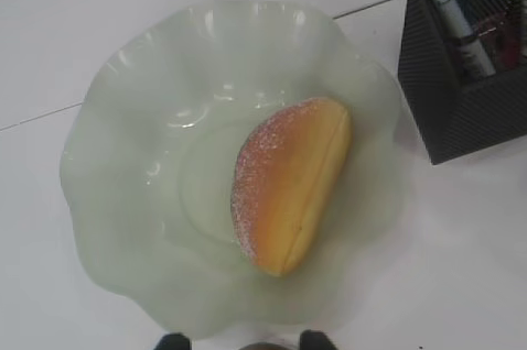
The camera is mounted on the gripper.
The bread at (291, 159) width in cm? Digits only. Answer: 5.9
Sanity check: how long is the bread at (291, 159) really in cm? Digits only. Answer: 10.7
